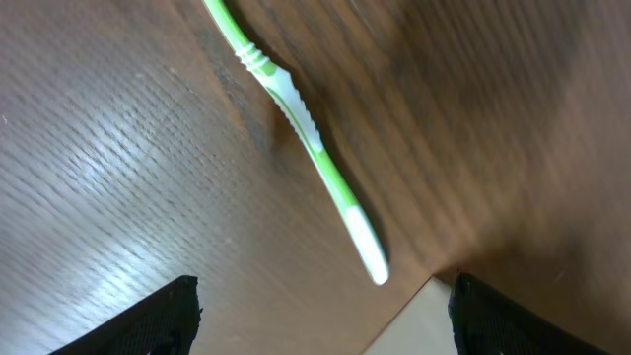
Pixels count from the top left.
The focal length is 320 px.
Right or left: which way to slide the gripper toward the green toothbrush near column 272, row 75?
Left

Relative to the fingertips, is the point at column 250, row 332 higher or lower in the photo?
Lower

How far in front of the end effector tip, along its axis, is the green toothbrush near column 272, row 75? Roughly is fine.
7 centimeters

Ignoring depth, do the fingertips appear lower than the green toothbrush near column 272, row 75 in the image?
Yes

